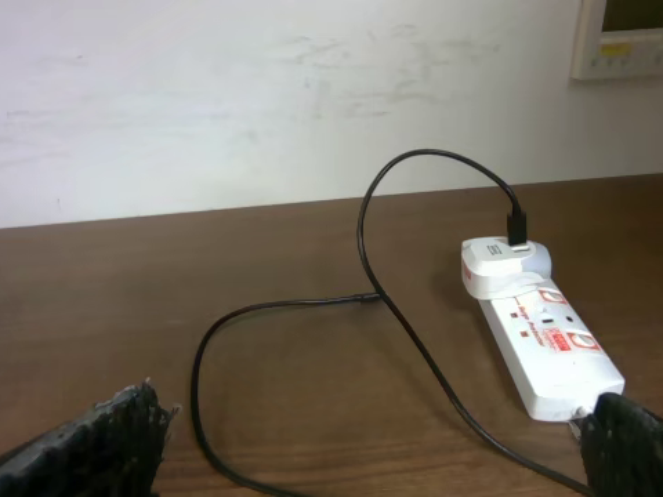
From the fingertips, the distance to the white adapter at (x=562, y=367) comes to 24.3cm.
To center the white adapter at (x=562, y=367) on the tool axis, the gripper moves 12.2cm to the right and 12.7cm down.
